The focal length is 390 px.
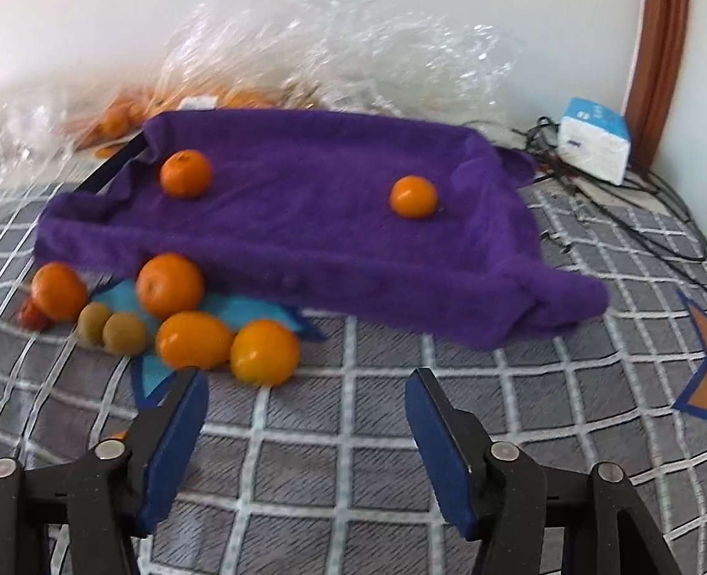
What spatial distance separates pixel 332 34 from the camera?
389mm

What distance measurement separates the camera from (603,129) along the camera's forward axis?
0.341m

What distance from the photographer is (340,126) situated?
13.67 inches

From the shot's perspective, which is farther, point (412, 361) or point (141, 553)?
point (412, 361)

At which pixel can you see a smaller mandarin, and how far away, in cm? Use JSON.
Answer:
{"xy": [414, 197], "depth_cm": 26.7}

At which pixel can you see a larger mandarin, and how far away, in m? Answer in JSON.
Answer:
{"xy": [186, 172], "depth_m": 0.270}

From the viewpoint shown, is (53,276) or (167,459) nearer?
(167,459)

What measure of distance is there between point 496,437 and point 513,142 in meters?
0.359

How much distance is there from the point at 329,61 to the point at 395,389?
0.377 m

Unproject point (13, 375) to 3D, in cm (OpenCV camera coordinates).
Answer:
(-21.0, 5.9, 16.7)

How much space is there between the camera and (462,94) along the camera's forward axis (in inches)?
15.94

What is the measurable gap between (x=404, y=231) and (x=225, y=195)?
0.146 meters

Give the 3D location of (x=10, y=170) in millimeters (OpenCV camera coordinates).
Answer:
(-391, -134, 298)

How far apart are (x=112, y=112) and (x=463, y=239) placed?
43.6cm

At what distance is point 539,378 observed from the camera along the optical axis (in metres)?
0.196

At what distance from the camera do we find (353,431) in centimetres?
17.5

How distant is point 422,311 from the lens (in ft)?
0.685

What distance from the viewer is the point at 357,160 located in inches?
13.44

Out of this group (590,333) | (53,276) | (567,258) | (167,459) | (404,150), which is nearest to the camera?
(167,459)
